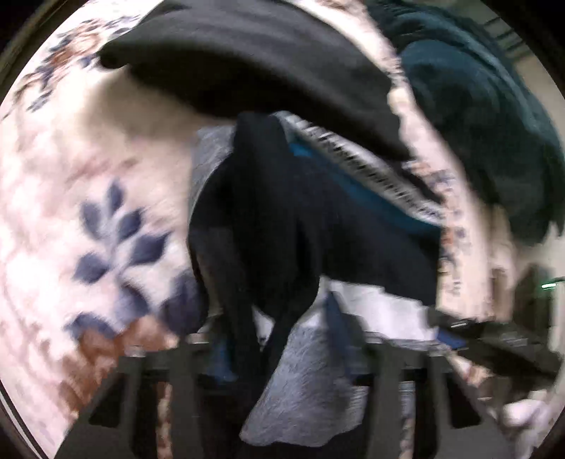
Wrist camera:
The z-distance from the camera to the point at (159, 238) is 11.6 cm.
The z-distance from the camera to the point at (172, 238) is 11.9 cm.
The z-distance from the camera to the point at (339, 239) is 14.0 cm.
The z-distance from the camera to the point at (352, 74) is 15.4 cm.
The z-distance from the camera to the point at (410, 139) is 23.6 cm.
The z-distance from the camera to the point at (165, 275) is 11.4 cm.
